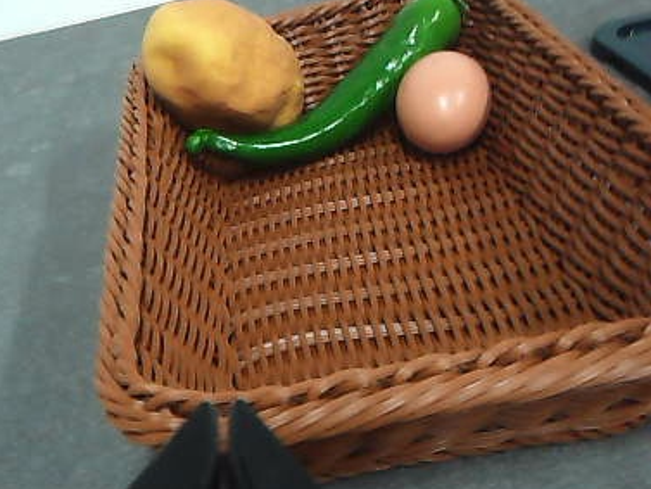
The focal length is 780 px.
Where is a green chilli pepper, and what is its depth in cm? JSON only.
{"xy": [423, 28], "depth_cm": 39.2}
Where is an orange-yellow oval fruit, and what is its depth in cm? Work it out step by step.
Location: (223, 71)
Edge pixels: (142, 63), (297, 63)
Size in the image = 297 - 142 = 155 px
Actual size: about 7.6 cm
Depth = focal length * actual size / size in the image = 780 * 7.6 / 155 = 38.2 cm
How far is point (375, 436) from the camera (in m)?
0.220
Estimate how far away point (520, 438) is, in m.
0.240
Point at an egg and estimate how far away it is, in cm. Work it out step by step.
Location: (442, 101)
Edge pixels: (442, 50), (442, 152)
Size in the image = 152 - 50 = 102 px
Actual size: about 5.0 cm
Depth = focal length * actual size / size in the image = 780 * 5.0 / 102 = 38.2 cm
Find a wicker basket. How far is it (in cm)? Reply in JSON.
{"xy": [408, 304], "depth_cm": 29.7}
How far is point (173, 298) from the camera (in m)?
0.277
